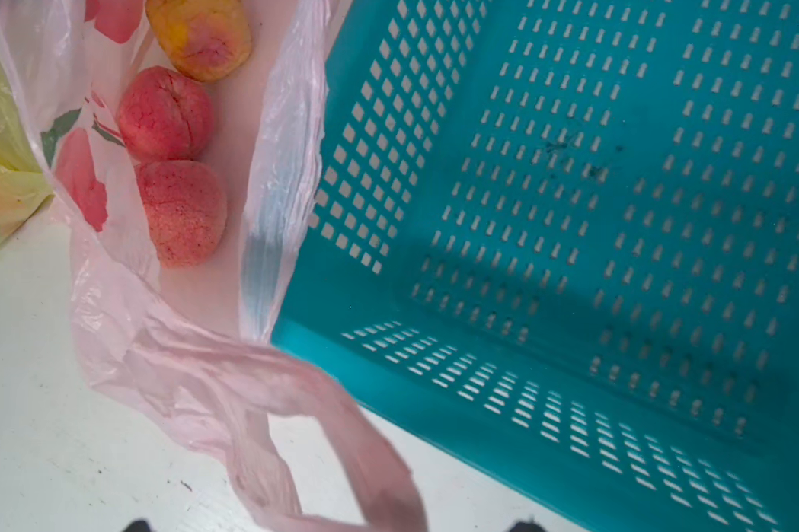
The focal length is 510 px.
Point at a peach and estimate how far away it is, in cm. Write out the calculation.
Location: (196, 11)
Edge pixels: (158, 42), (241, 1)
Size in the image = √((241 − 158)² + (42 − 1)²) = 93 px
True size ≈ 6.1 cm
Depth = focal length × true size / size in the image = 510 × 6.1 / 93 = 33.5 cm
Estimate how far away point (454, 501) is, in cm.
27.0
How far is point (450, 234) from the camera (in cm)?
29.9
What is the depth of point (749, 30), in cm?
27.1
